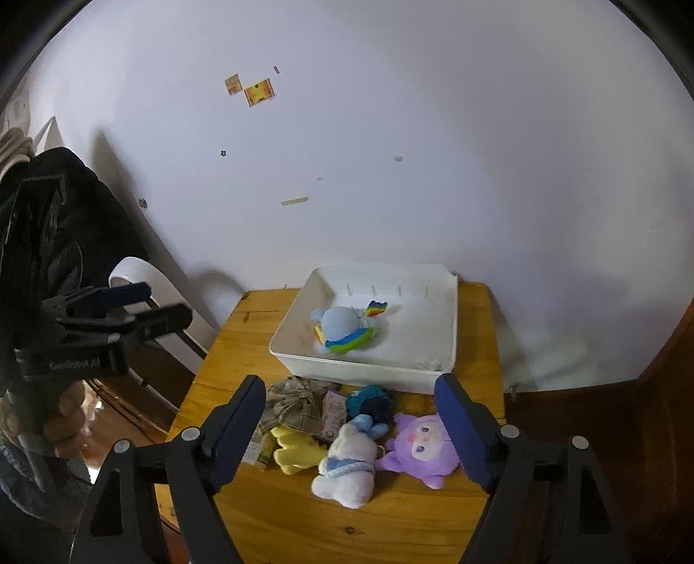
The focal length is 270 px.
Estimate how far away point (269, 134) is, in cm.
43.3
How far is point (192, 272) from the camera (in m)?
0.772
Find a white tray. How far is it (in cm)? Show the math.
Pixel: (413, 349)
Endpoints: (285, 315), (456, 331)
Apparent size = √((456 − 285)² + (331 − 315)²) = 172 px
Actual size ≈ 32.2 cm
Depth = focal length × actual size / apparent size = 270 × 32.2 / 172 = 50.5 cm
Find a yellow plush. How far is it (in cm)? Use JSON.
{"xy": [299, 453], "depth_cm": 33.5}
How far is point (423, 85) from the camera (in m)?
0.321
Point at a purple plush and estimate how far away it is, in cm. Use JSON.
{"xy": [423, 451], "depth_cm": 28.1}
